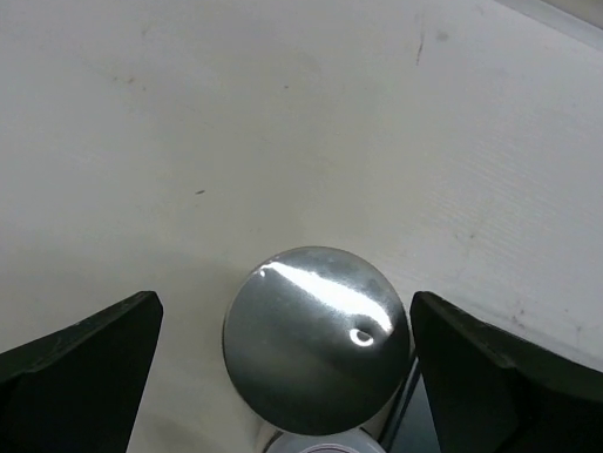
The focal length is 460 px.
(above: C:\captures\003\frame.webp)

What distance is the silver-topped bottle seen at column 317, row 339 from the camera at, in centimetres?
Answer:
about 13.1 centimeters
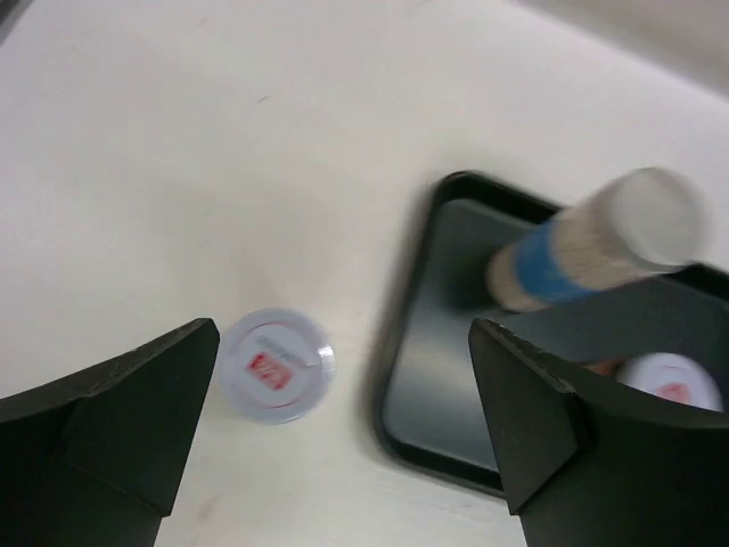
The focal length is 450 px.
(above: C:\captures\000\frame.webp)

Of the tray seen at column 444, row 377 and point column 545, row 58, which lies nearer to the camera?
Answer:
the tray seen at column 444, row 377
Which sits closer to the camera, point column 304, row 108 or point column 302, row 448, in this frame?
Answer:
point column 302, row 448
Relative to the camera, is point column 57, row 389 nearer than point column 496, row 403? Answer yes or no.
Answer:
yes
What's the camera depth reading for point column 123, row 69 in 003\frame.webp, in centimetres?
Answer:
about 30.7 centimeters
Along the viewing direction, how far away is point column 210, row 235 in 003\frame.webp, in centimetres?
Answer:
about 28.8 centimeters
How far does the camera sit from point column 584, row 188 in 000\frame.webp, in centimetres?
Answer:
about 41.5 centimeters
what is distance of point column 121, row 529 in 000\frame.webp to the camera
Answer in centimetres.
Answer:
about 9.2 centimeters
